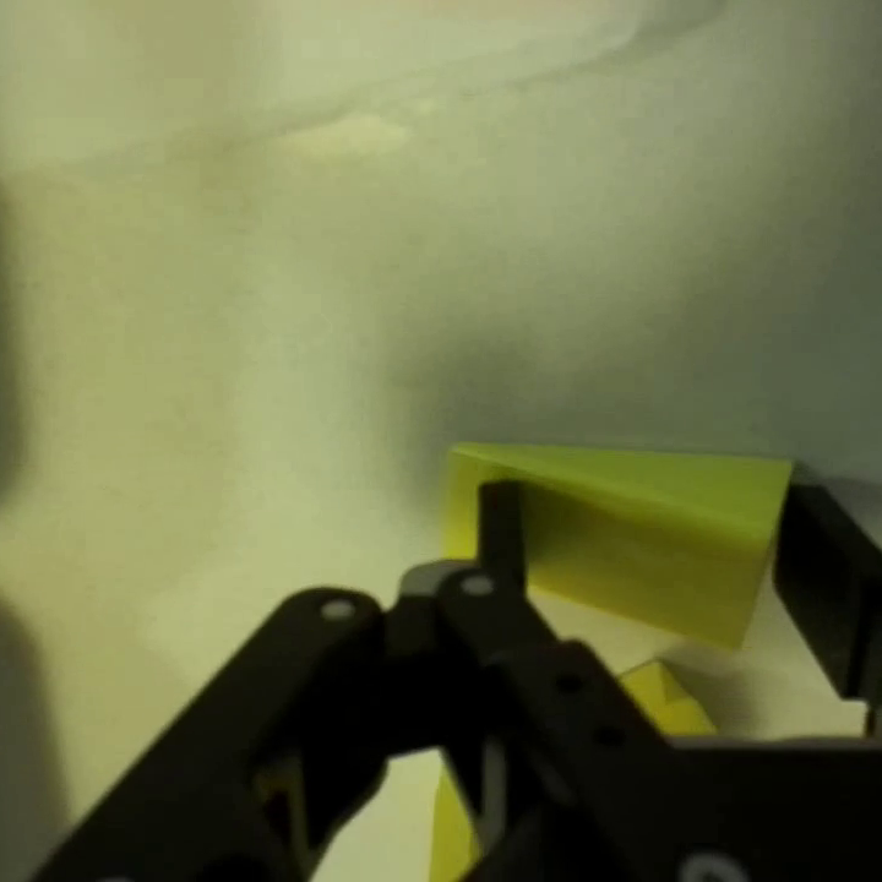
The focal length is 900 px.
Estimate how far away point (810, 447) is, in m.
0.169
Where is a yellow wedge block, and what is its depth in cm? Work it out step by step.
Pixel: (649, 522)
Edges: (447, 477), (767, 557)
Apparent size = √((767 − 447)² + (557 − 477)²) = 330 px
Actual size ≈ 5.9 cm
Distance = focal length × actual size ÷ apparent size = 900 × 5.9 ÷ 330 = 16.1 cm
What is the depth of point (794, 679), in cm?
20.2
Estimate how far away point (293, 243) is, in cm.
14.9
